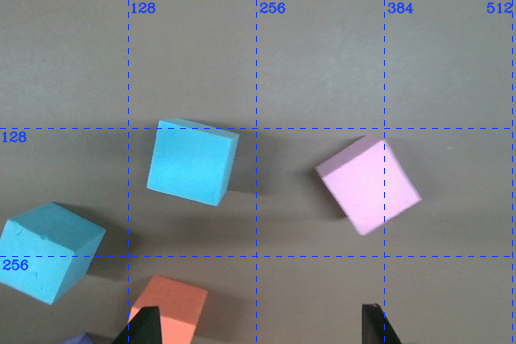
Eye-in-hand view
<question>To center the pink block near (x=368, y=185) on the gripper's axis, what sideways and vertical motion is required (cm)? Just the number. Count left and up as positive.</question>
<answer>-8.1, 4.5</answer>
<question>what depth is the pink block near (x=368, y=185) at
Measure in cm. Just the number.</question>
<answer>28.2</answer>
